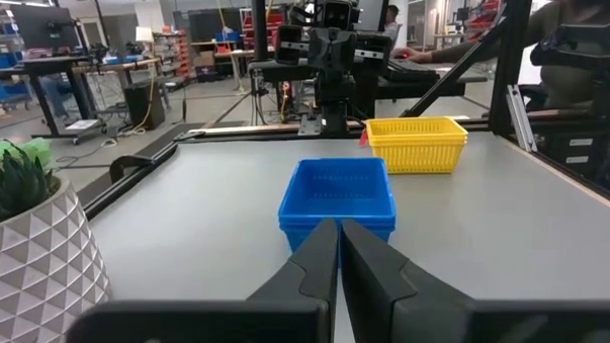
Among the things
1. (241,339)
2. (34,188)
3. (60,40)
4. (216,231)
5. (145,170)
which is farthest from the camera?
(60,40)

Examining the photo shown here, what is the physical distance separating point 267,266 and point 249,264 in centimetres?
2.0

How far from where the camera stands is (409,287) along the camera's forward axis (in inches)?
2.40

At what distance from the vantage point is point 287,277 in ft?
0.216

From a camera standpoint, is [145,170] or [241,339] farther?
[145,170]

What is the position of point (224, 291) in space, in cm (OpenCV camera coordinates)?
(-7.7, 11.4, 30.8)

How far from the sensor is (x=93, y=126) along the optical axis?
310.9 centimetres

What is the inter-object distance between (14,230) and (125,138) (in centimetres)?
293.9

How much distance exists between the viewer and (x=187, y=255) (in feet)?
1.173

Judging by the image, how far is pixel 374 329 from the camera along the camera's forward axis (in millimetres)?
67

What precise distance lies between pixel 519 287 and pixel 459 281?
50 mm

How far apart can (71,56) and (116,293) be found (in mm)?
3958

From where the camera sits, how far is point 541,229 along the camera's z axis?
14.67 inches

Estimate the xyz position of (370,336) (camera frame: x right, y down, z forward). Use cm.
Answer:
(1.4, 3.6, 7.0)

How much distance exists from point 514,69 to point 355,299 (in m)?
0.757

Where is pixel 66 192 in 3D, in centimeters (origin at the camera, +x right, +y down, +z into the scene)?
(-19.6, 1.7, 26.8)

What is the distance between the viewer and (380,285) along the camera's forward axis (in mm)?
63

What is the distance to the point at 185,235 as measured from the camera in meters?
0.389

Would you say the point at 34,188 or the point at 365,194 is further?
the point at 365,194

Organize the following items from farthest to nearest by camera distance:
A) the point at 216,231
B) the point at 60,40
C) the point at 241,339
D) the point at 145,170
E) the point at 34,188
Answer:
the point at 60,40 → the point at 145,170 → the point at 216,231 → the point at 34,188 → the point at 241,339

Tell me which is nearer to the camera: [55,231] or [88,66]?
[55,231]

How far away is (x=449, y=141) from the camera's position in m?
0.519

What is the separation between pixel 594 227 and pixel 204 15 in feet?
14.693
